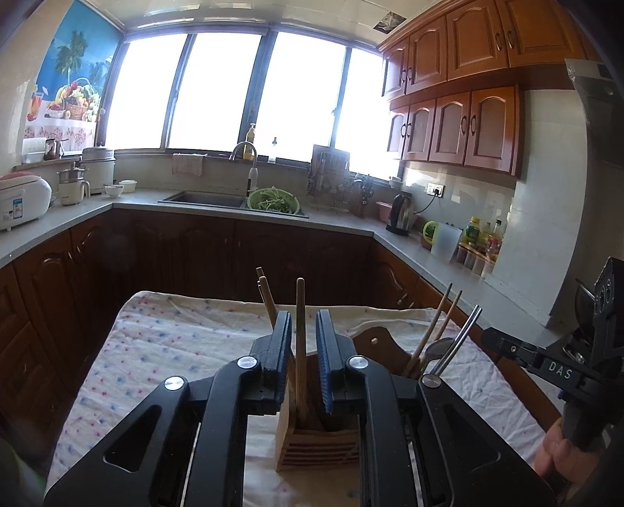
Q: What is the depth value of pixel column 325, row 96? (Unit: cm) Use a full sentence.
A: In this image, the depth of pixel column 325, row 96 is roughly 159.2 centimetres.
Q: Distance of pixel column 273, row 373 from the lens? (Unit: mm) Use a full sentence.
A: Seen from the camera, pixel column 273, row 373 lies at a depth of 72 millimetres.
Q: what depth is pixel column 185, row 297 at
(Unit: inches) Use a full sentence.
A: The camera sees pixel column 185, row 297 at a depth of 17.7 inches.
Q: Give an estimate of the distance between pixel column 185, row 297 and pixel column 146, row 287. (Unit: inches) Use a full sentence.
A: As the crow flies, pixel column 185, row 297 to pixel column 146, row 287 is 37.6 inches.
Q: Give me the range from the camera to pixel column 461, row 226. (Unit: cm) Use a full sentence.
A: From where the picture was taken, pixel column 461, row 226 is about 119.3 centimetres away.
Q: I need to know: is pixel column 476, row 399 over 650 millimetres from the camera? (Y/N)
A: N.
